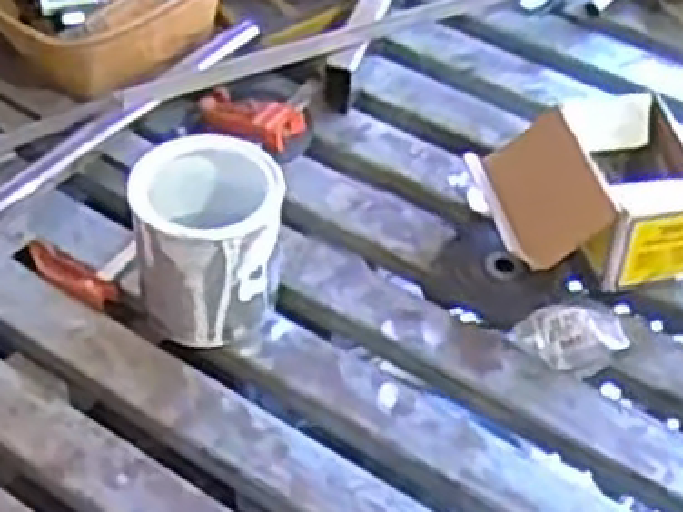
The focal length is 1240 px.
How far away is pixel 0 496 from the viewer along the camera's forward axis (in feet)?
2.501

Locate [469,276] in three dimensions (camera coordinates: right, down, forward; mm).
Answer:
(94, 15, 919)

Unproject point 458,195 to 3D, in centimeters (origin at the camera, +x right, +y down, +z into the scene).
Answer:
(9.2, -4.8, 98.6)

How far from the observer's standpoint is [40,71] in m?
1.019

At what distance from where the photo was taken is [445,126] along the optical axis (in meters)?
1.051

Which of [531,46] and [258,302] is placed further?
[531,46]

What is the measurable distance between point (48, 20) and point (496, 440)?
51.1 cm

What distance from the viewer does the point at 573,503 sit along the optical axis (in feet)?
2.572

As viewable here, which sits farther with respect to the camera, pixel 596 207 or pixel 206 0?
pixel 206 0

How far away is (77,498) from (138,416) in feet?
0.245

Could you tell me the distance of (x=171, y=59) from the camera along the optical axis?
1.044 m

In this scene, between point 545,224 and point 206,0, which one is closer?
point 545,224

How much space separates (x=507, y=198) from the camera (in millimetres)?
923

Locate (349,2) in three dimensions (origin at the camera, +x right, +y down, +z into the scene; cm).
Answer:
(0.7, -22.6, 112.0)

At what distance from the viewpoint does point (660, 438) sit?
0.821 meters

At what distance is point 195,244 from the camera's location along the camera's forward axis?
0.788 m

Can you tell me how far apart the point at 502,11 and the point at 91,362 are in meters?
0.530

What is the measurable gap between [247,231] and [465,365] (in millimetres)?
180

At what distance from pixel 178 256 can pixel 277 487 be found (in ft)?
0.523

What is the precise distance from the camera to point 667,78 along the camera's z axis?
1.115 meters

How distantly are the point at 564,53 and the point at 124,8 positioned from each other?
393 millimetres

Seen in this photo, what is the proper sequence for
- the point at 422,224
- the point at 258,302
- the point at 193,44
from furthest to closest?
the point at 193,44 > the point at 422,224 > the point at 258,302

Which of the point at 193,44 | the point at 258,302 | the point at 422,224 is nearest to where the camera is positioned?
the point at 258,302
